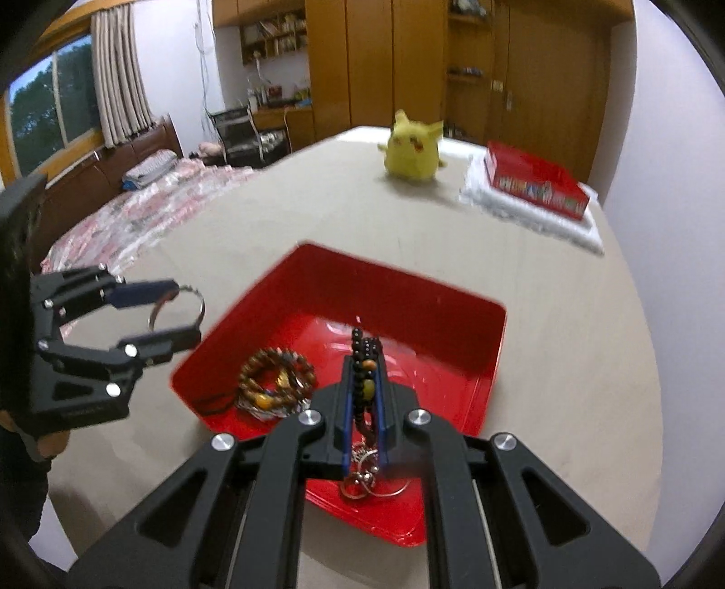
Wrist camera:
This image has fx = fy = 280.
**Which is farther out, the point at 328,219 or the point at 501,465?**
The point at 328,219.

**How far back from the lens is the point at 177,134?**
About 74.8 inches.

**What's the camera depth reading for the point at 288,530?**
About 1.5 inches.

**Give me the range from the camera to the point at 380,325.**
About 12.5 inches.

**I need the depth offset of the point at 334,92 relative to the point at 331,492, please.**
About 61.5 inches.

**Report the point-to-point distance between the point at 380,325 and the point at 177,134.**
About 113.9 inches.

